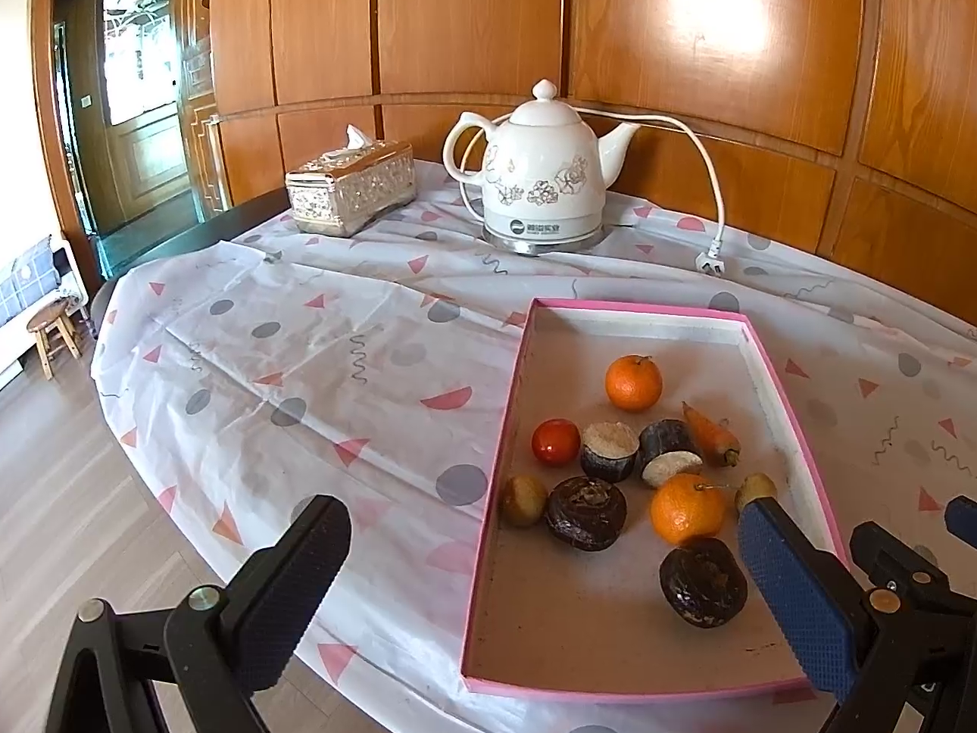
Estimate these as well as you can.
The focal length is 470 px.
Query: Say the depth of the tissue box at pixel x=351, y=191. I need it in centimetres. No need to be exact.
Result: 56
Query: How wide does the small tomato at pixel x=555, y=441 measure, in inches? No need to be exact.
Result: 1
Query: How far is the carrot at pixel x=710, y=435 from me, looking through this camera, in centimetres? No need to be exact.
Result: 28
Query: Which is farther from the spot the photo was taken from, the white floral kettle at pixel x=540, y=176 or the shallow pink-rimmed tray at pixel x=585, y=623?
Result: white floral kettle
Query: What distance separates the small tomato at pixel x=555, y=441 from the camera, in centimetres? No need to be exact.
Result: 27
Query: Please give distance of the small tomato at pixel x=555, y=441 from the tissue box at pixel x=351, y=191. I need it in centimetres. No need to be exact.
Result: 48
